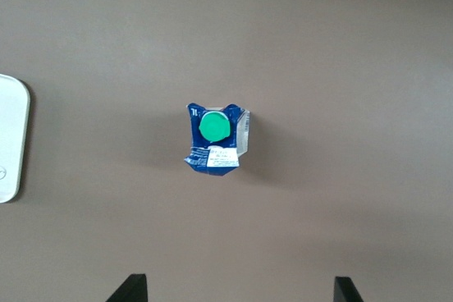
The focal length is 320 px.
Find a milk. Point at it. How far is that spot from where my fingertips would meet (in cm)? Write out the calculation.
Where the fingertips would meet: pixel (243, 284), depth ≈ 16.4 cm
Milk: pixel (215, 139), depth ≈ 35.4 cm
Ahead = object depth - fingertip depth = 35.4 - 16.4 = 19.0 cm
Right of the fingertips ≈ -4.4 cm
Down from the fingertips ≈ -9.3 cm
Total distance = √(ahead² + right² + down²) = √(19.0² + (-4.4)² + (-9.3)²) = 21.6 cm
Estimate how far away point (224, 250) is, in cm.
58.2
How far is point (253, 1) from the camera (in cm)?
51.6
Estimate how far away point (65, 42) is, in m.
0.52
